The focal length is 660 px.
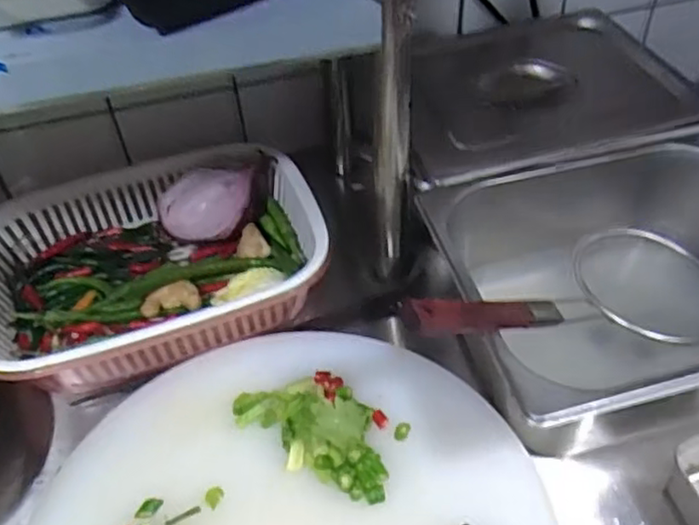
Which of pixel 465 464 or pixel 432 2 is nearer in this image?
pixel 465 464

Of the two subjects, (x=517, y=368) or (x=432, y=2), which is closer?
(x=517, y=368)

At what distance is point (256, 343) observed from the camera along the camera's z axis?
64.4cm

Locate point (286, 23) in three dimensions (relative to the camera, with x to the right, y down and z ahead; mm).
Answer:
(-47, -178, 493)

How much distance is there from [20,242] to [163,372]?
22.0cm

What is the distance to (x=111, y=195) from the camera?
72.9cm

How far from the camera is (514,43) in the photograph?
0.783 metres

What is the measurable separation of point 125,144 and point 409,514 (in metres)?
0.527

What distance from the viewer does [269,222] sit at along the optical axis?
29.01 inches

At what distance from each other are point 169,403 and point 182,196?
0.213 metres

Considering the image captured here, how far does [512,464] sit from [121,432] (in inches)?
13.32

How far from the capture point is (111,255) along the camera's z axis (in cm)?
71.8

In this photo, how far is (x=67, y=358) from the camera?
576 mm

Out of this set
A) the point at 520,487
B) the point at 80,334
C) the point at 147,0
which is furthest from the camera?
the point at 80,334

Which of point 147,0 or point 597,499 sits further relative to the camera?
point 597,499

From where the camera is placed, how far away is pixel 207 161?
0.736 m

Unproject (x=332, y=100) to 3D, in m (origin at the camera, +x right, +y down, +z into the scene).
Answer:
(-0.019, -0.183, 0.747)

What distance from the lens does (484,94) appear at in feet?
2.291

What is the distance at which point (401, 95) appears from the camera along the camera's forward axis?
21.51 inches

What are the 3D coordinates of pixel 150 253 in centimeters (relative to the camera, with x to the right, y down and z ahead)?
(-21.7, -1.0, 72.7)

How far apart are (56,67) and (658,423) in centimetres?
55.4

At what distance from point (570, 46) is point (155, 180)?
0.516 metres

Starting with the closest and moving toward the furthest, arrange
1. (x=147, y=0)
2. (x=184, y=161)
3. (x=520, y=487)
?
(x=147, y=0), (x=520, y=487), (x=184, y=161)
